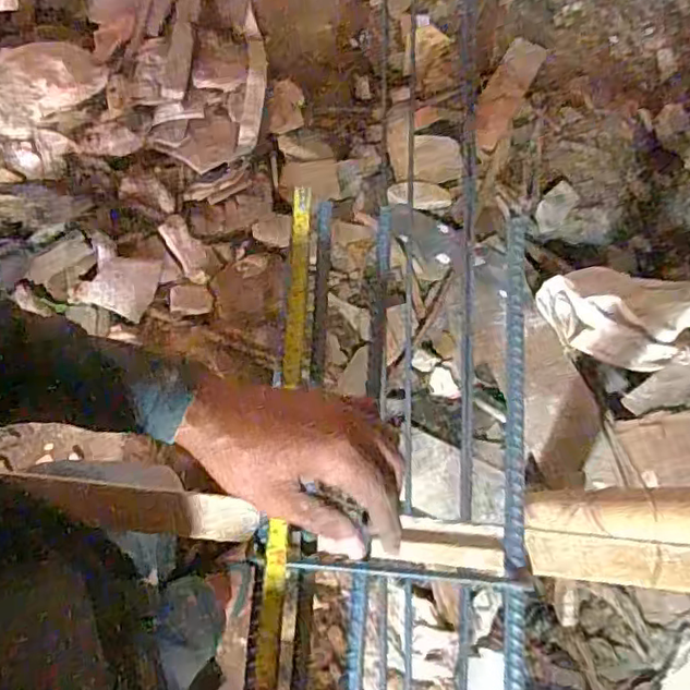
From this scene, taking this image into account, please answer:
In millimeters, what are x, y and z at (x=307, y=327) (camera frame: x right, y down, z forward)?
(-90, -45, 1472)

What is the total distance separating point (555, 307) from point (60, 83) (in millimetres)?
1268

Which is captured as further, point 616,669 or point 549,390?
point 549,390

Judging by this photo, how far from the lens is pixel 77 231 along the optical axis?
1.410 metres

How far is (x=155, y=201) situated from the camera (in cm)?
146.9

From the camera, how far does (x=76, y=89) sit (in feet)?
4.726

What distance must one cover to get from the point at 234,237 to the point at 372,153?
1.397ft

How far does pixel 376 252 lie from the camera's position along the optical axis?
1525 mm

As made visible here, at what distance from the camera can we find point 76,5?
150.5cm

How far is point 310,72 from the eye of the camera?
5.360 feet

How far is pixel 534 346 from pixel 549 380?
0.260 ft

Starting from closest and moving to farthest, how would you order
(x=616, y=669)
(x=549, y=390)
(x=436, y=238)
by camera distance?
(x=616, y=669), (x=549, y=390), (x=436, y=238)

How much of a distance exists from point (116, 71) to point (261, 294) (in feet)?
2.180

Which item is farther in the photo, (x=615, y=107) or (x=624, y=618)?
(x=615, y=107)

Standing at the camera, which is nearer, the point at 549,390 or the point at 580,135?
the point at 549,390

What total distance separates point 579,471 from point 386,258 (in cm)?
60.9

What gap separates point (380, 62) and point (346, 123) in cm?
20.9

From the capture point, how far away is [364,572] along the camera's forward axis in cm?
48.3

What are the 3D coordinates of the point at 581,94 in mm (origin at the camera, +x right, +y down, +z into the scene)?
(623, -671, 1699)

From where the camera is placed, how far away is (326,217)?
5.003 ft

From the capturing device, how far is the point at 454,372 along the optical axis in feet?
4.805

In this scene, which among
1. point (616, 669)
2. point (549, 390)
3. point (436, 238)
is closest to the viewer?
point (616, 669)

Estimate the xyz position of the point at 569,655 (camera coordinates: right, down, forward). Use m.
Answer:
(0.389, 0.540, 1.227)
